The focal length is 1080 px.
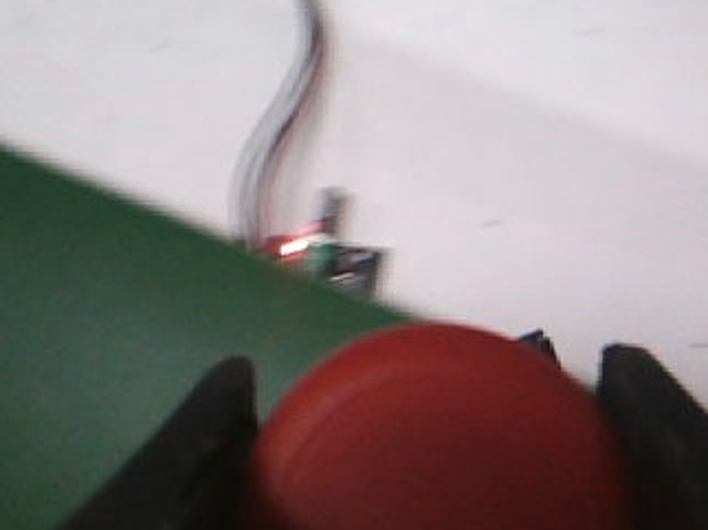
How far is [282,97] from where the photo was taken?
340mm

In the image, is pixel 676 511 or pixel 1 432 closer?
pixel 676 511

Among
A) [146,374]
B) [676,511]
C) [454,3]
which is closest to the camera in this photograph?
[676,511]

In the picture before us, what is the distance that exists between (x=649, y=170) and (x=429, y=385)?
24.4 cm

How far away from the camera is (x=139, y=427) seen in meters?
0.263

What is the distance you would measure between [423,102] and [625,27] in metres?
0.067

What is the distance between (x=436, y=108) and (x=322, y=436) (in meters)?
0.249

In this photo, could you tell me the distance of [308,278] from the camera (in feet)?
0.854

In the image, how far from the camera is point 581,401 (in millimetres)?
96

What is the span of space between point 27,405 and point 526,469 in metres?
0.199

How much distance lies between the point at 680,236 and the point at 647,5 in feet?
0.241

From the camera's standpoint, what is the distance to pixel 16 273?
271 millimetres

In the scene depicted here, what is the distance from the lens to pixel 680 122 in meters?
0.321

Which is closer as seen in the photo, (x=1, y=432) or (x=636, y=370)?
(x=636, y=370)

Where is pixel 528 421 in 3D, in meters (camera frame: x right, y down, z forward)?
(0.015, 0.013, 0.093)

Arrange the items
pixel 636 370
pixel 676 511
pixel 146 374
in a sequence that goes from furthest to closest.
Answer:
pixel 146 374 → pixel 636 370 → pixel 676 511

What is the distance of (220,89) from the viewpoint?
343 mm

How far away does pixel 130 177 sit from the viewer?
1.121ft

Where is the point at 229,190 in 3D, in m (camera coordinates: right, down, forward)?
(-0.038, -0.023, 0.337)

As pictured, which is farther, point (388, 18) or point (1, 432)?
point (388, 18)

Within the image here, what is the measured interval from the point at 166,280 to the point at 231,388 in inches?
6.42

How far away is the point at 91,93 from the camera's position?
1.144ft

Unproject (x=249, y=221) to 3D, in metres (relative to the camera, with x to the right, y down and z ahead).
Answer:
(-0.032, -0.014, 0.334)
